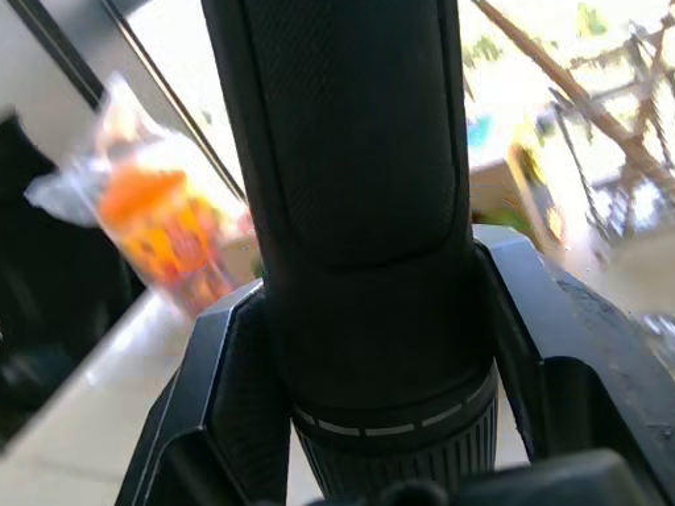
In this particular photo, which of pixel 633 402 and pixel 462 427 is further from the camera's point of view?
pixel 462 427

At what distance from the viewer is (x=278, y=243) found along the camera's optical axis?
7.3cm

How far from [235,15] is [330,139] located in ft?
0.060

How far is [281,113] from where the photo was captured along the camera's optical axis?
64 mm

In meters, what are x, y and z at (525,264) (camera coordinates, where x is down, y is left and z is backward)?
(0.002, -0.026, -0.073)

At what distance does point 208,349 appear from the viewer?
73 mm

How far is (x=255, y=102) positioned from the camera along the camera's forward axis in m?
0.064

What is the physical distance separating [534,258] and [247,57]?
0.156 ft

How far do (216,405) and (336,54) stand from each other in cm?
4.5

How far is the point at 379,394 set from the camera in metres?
0.078

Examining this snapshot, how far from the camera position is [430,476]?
83 millimetres

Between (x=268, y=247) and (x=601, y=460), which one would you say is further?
(x=268, y=247)

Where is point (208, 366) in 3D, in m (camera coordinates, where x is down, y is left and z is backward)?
(0.015, 0.017, -0.070)

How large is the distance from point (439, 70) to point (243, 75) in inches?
0.96

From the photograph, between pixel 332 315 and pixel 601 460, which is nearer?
pixel 601 460

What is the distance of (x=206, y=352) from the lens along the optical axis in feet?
0.239

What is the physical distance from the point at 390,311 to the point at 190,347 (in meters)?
0.030

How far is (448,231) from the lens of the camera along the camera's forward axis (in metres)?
0.072

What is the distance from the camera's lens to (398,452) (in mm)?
81

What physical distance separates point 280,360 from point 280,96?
0.041 metres

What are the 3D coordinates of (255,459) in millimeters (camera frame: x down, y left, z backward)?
(28, 11, -69)
